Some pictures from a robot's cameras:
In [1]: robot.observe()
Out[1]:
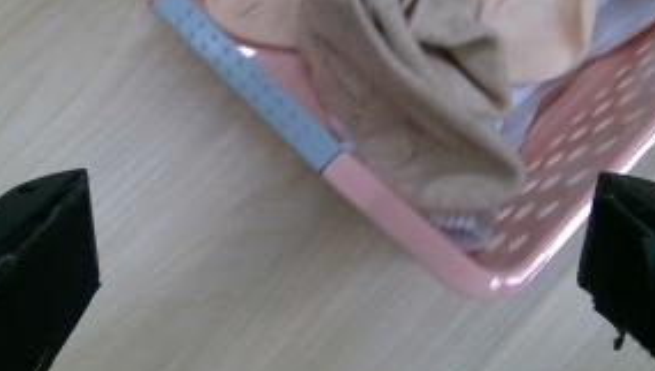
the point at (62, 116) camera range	234 millimetres
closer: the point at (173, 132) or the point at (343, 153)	the point at (343, 153)
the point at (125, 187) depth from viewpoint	231 millimetres
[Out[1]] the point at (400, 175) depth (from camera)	198 millimetres
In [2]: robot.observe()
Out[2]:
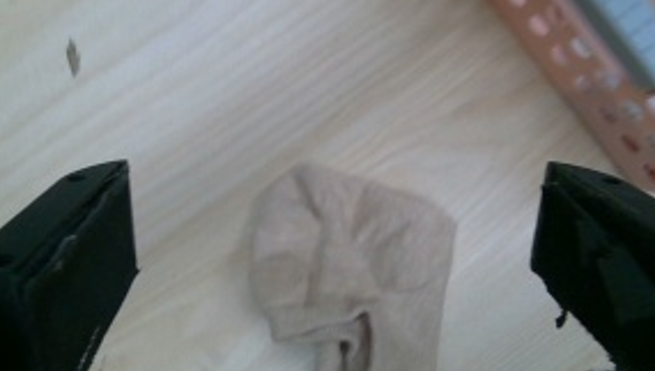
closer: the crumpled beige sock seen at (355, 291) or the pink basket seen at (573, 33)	the pink basket
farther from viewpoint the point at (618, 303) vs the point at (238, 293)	the point at (238, 293)
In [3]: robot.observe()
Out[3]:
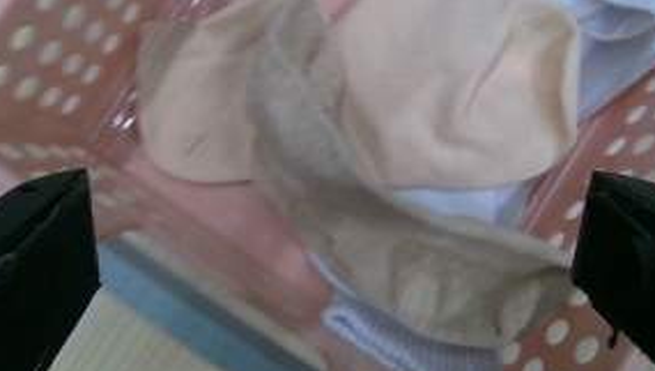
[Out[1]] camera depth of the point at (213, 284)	226 millimetres
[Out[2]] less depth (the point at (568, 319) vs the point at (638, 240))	the point at (638, 240)
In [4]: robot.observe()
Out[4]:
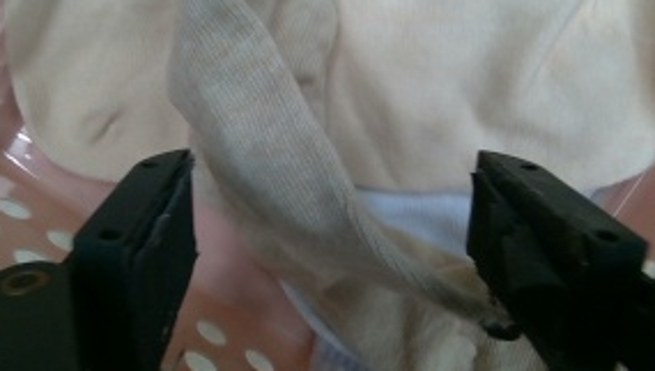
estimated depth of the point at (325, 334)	141 millimetres
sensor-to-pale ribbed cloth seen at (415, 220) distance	145 millimetres
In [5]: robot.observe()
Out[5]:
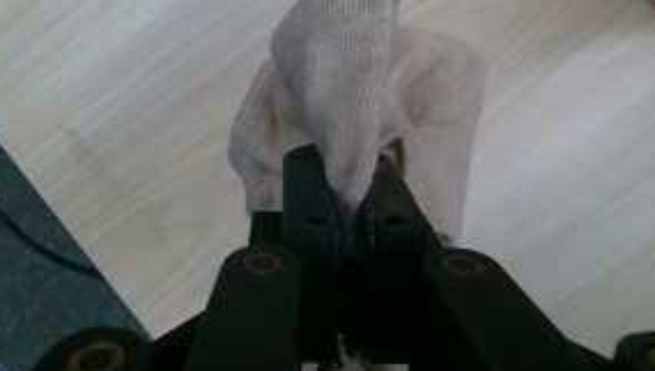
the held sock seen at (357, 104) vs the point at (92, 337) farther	the held sock seen at (357, 104)
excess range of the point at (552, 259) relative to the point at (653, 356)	183 millimetres
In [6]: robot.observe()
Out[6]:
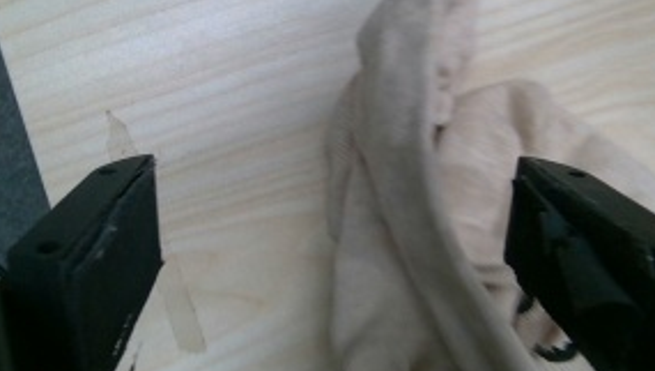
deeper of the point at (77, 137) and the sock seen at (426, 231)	the point at (77, 137)
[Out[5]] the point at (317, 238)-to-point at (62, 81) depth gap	148 millimetres
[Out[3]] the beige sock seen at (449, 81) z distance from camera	198 millimetres
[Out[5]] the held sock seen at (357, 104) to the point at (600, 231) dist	198 millimetres
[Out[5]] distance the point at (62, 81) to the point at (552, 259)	249 millimetres
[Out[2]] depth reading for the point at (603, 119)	213 millimetres
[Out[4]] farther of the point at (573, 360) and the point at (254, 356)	the point at (254, 356)
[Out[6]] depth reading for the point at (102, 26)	173 millimetres
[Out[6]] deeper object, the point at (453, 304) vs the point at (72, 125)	the point at (72, 125)
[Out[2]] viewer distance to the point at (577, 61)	200 millimetres
